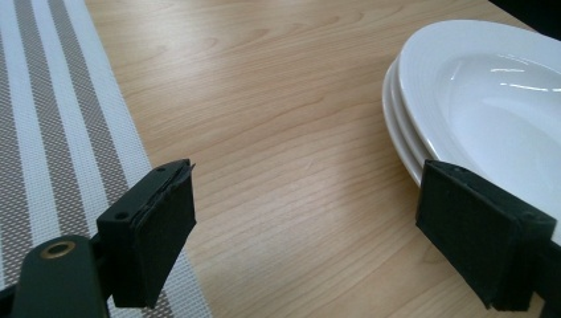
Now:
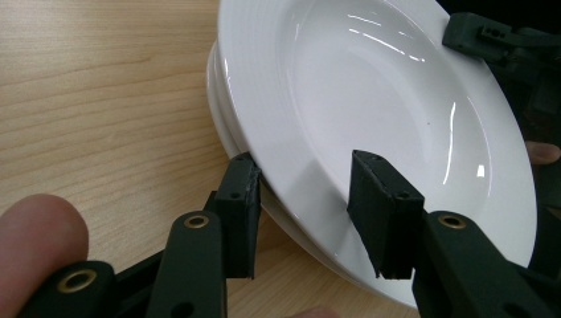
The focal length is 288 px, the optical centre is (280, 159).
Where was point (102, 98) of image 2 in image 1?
[298, 135]
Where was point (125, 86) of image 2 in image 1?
[310, 123]
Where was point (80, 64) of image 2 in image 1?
[279, 110]
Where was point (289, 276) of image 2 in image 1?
[467, 288]
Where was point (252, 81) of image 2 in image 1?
[430, 116]
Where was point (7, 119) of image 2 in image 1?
[249, 156]
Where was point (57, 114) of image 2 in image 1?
[274, 150]
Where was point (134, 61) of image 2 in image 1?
[312, 102]
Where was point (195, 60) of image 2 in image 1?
[355, 94]
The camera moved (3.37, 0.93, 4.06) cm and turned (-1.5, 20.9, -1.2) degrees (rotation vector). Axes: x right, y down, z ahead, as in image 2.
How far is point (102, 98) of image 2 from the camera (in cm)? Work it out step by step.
Match in image 1: (298, 135)
Lens distortion: small
With the camera's turn undone = (298, 135) rotated by (1.5, -20.9, 1.2) degrees = (191, 125)
Disparity in x = 191 - 102 = 89 px
Pixels from centre = 191 - 280 = -89 px
Depth = (focal length × move right - pixels from centre × move ahead) / disparity = (288 × 3.37 - (-89) × 4.06) / 89 = (970.56 - (-361.34)) / 89 = 1331.9 / 89 = 15.0 cm
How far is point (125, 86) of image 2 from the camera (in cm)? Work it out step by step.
Match in image 1: (310, 123)
Lens distortion: small
With the camera's turn undone = (310, 123) rotated by (1.5, -20.9, 1.2) degrees = (204, 114)
Disparity in x = 204 - 125 = 79 px
Pixels from centre = 204 - 280 = -76 px
Depth = (focal length × move right - pixels from centre × move ahead) / disparity = (288 × 3.37 - (-76) × 4.06) / 79 = (970.56 - (-308.56)) / 79 = 1279.12 / 79 = 16.2 cm
